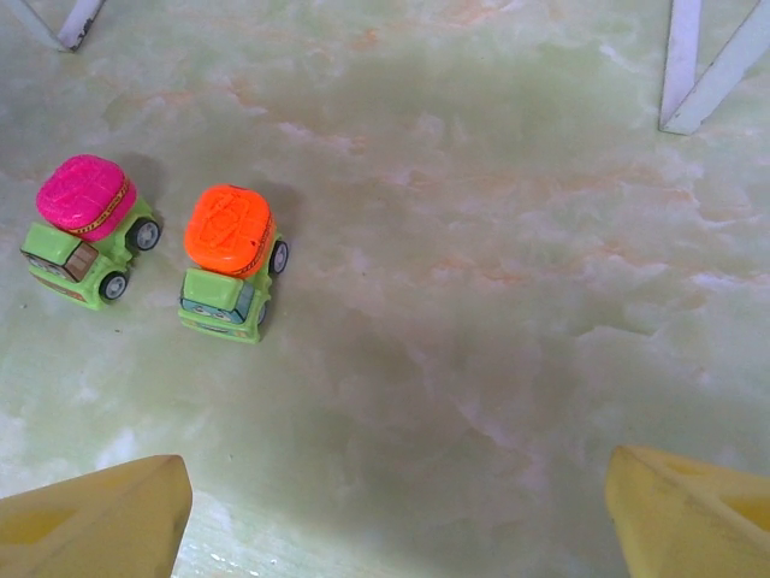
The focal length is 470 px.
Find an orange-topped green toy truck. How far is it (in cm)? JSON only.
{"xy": [236, 246], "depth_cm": 15.2}
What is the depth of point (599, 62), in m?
0.204
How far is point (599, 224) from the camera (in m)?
0.181
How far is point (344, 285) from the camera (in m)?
0.181
